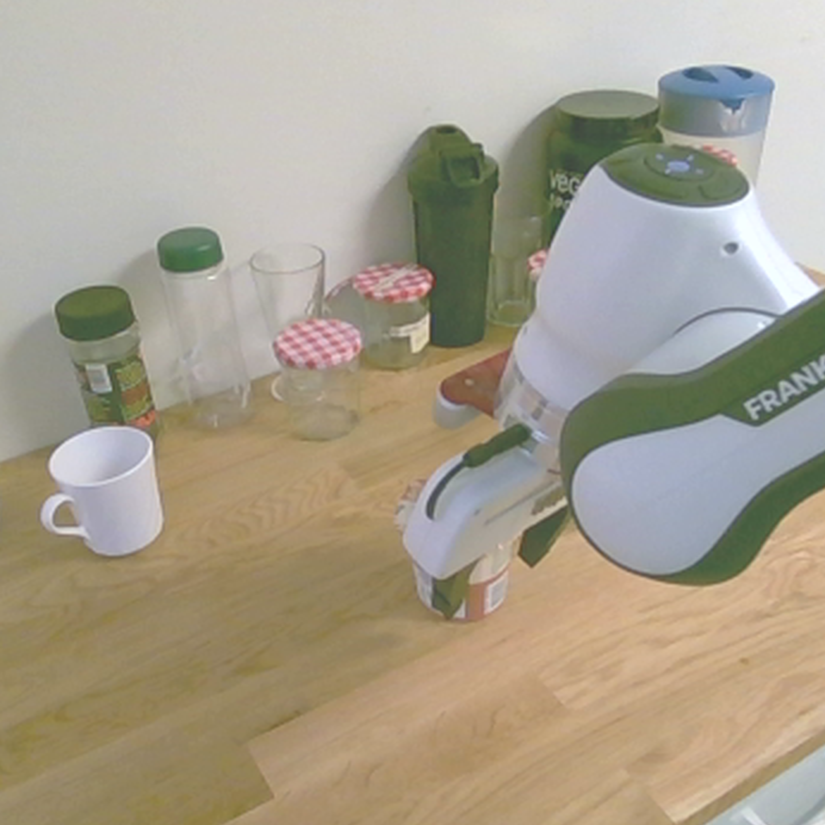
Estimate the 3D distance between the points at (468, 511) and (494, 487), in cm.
2.0
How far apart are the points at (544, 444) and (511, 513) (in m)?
0.061
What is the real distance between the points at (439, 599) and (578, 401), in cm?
22.0
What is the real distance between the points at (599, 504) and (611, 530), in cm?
1.3
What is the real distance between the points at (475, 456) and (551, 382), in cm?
5.8
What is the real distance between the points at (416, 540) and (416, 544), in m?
0.003
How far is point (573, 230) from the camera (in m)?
0.459
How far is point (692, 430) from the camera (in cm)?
36.8
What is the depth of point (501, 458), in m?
0.540
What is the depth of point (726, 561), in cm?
38.7
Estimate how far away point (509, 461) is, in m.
0.544
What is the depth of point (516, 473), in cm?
54.0
